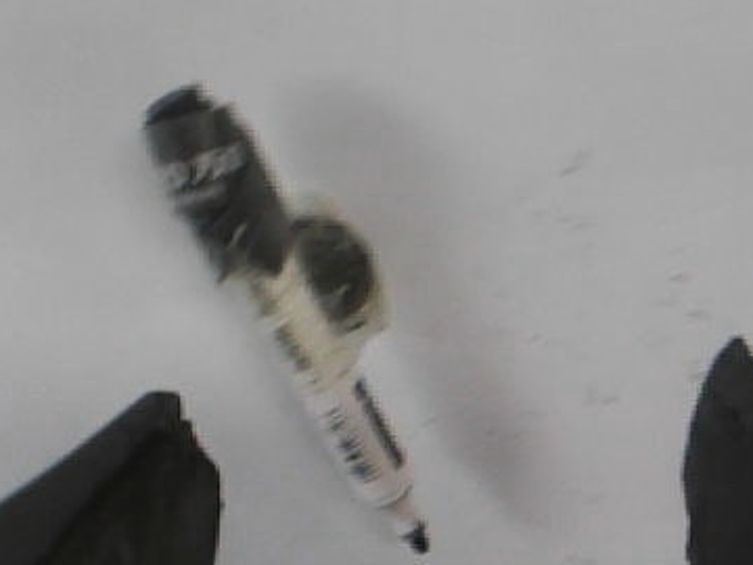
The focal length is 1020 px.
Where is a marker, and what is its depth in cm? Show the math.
Pixel: (287, 312)
Edge pixels: (273, 337), (376, 269)
Apparent span = sqrt((376 - 273)^2 + (337 - 269)^2) = 123 px
Physical span: about 3.2 cm
Distance from the camera = focal length * physical span / apparent span = 1020 * 3.2 / 123 = 26.5 cm
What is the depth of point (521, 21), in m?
0.230
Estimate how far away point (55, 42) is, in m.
0.243
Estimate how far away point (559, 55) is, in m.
0.233
